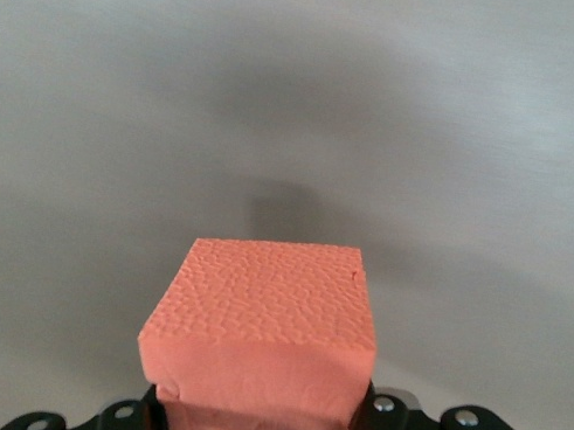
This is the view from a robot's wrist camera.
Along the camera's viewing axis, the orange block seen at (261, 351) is 4 inches out.
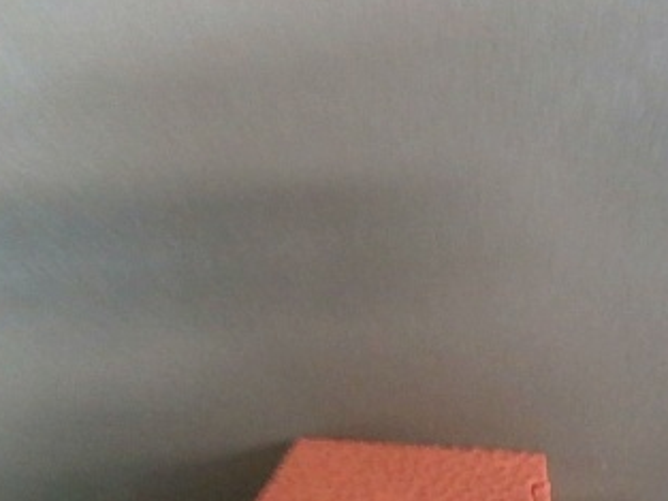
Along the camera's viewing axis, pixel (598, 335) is 7 inches out.
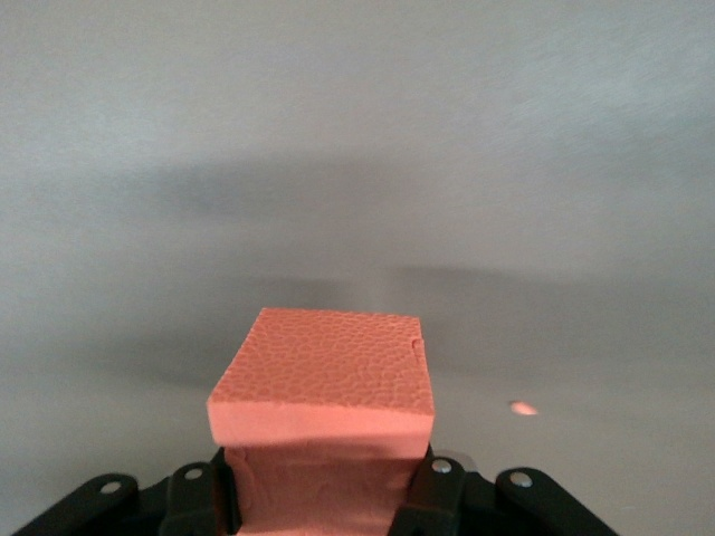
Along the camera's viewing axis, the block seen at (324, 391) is 4 inches out.
